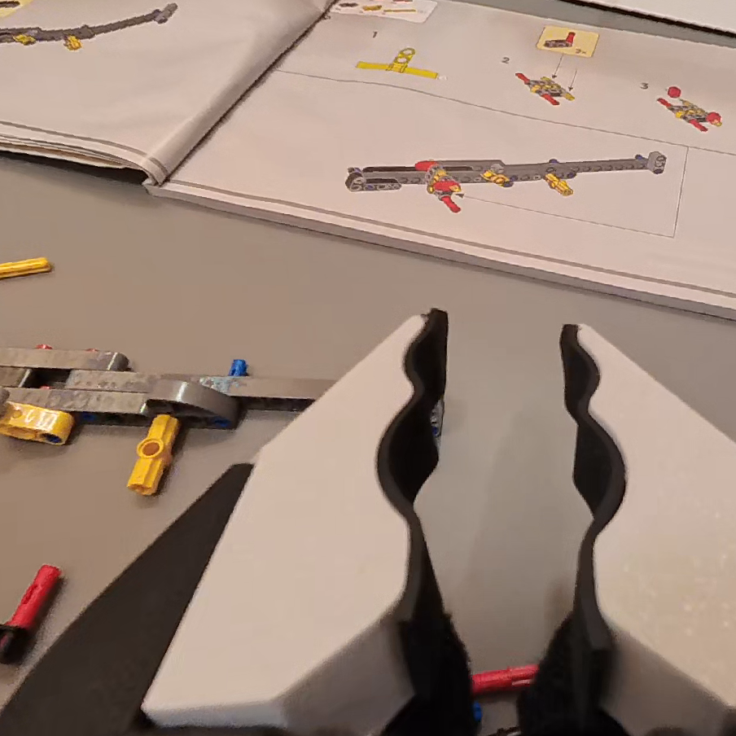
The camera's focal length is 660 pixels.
Need the farther of the spot at (508,19) and the spot at (125,698) from the camera.
Options: the spot at (508,19) | the spot at (125,698)

the spot at (508,19)

How far back from the lens is the spot at (713,199)?
Options: 12.7 cm | 25.5 cm

25.5 cm

Check whether the distance from the camera to the spot at (159,374) is below 40 cm.
Options: No | Yes

Yes

